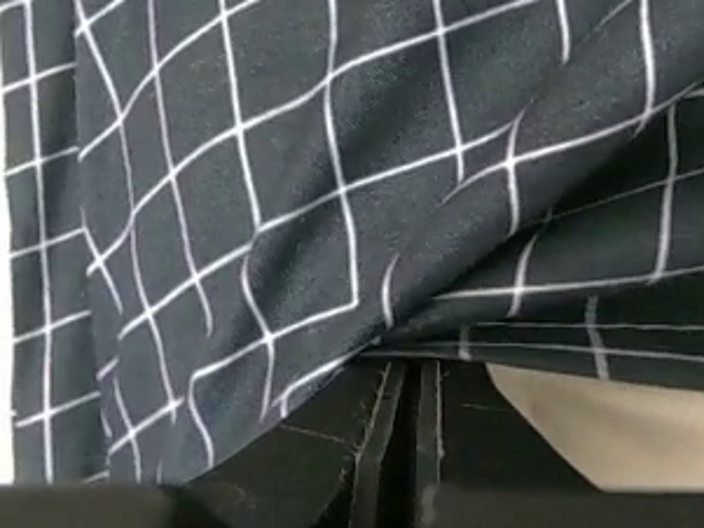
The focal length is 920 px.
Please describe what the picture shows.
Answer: The picture shows a close view of dark, folded fabric with a white grid pattern above the black jaws of a gripper, with a beige surface partly visible at the lower right.
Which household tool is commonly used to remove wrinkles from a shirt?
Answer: A clothes iron.
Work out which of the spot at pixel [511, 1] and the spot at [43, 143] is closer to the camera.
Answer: the spot at pixel [511, 1]
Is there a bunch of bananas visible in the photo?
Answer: No, there is not.
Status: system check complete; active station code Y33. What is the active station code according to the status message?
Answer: The active station code is Y33.
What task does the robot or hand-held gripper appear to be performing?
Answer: It appears to be handling a piece of fabric.
